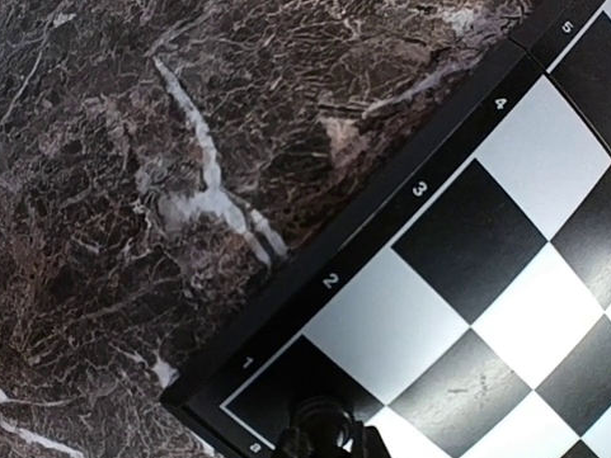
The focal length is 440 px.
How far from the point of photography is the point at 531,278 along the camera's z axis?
0.107 metres

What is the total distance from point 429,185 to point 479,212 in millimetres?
15

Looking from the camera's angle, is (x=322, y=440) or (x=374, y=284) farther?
(x=374, y=284)

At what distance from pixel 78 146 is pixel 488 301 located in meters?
0.129

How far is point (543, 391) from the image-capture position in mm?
110

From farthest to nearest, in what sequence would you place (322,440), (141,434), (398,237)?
1. (141,434)
2. (398,237)
3. (322,440)

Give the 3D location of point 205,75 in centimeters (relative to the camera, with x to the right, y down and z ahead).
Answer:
(-2.9, -4.4, 11.9)

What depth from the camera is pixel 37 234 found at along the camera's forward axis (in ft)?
0.415

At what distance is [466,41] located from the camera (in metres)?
0.115

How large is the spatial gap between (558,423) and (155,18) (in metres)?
0.177

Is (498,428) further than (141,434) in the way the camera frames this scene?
No

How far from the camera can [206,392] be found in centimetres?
11.3

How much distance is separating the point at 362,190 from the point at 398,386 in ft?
0.175

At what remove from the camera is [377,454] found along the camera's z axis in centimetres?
7.6

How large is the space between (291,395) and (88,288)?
0.238ft

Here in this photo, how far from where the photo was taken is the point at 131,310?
0.128 m

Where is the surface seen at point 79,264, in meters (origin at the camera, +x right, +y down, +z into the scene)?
(-0.073, 0.012, 0.127)

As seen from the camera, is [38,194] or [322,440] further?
[38,194]

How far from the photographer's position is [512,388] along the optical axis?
4.35 inches

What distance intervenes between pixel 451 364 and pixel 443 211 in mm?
42

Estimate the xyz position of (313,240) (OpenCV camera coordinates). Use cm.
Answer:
(0.2, 0.3, 11.1)

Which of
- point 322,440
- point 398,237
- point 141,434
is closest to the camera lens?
point 322,440

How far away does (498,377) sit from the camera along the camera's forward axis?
11.0 centimetres
